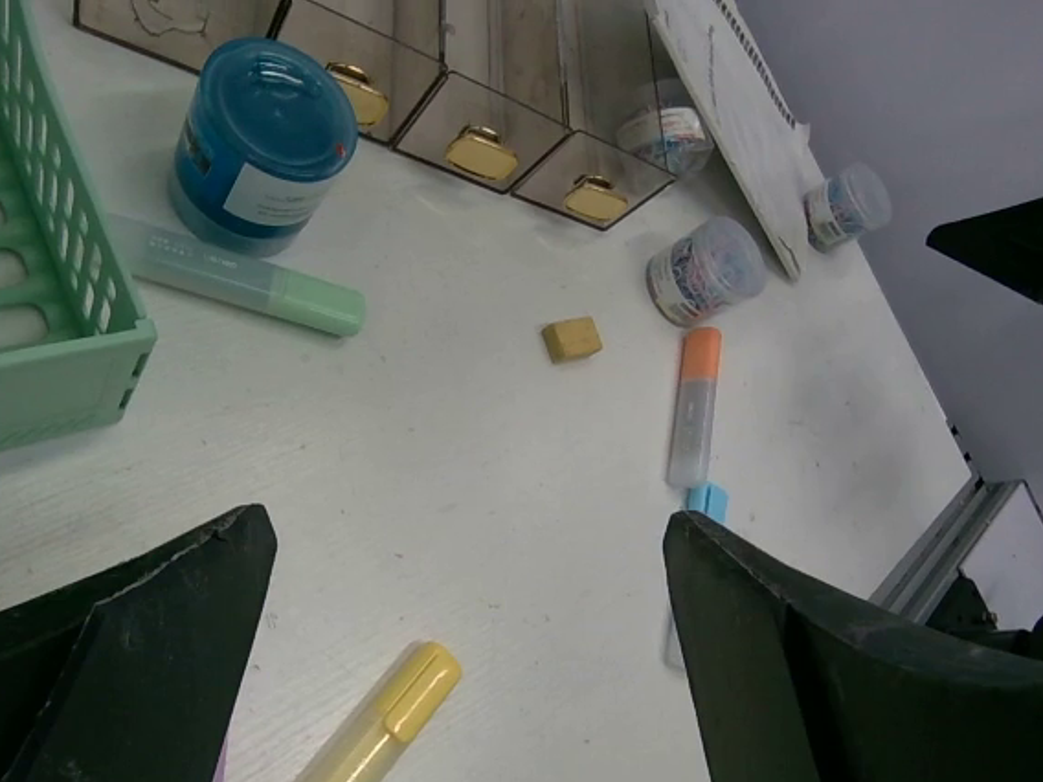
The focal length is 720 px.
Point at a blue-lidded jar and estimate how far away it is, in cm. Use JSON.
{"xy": [270, 133], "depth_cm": 28.2}
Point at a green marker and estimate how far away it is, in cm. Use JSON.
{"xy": [177, 261], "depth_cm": 30.6}
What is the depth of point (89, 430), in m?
0.283
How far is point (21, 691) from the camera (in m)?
0.073
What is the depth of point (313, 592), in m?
0.314
